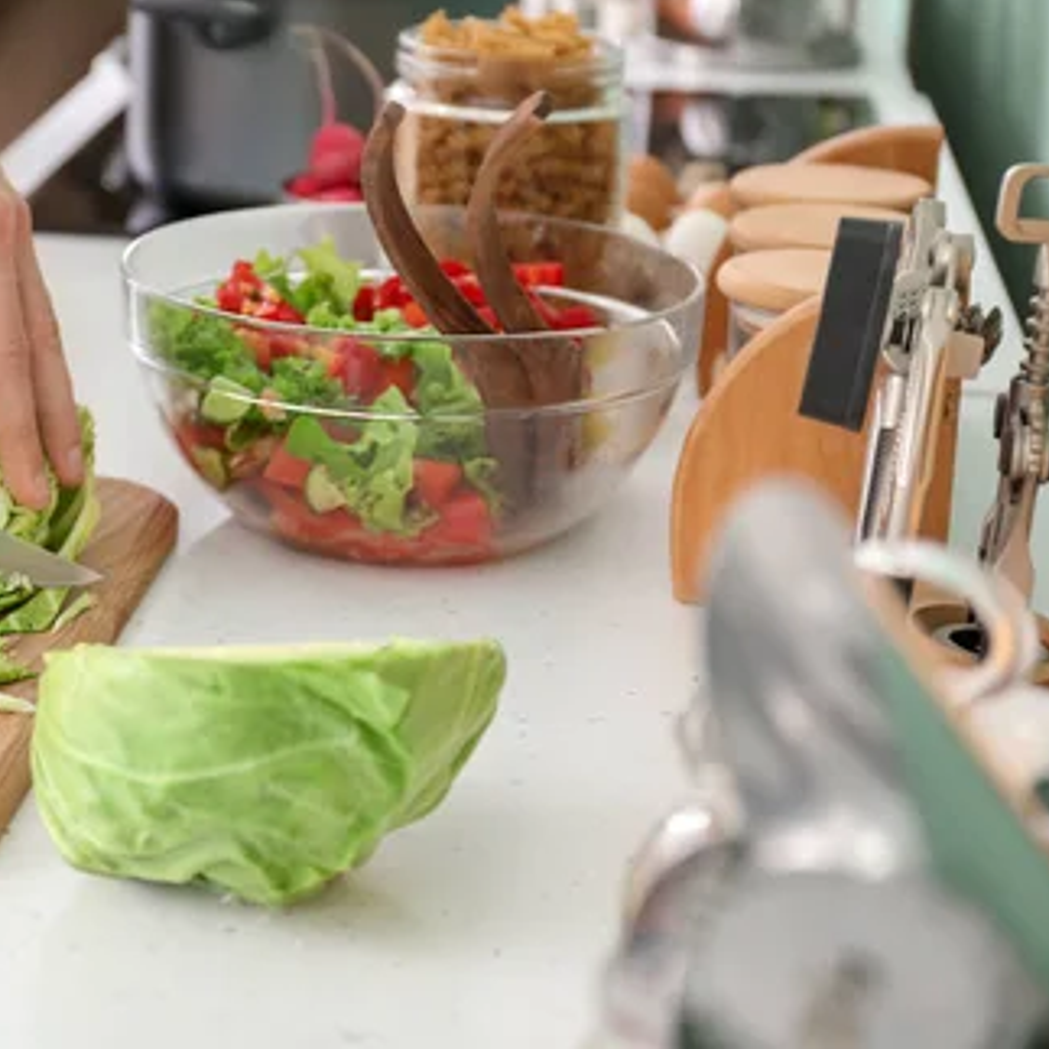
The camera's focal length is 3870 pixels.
> Give me the depth of the glass salad bowl. Use feet. Round it.
5ft
> Work out how far the stainless steel pot located at <261, 47> is from the glass salad bowl located at <397, 388>. Use feet. Round it.
2ft
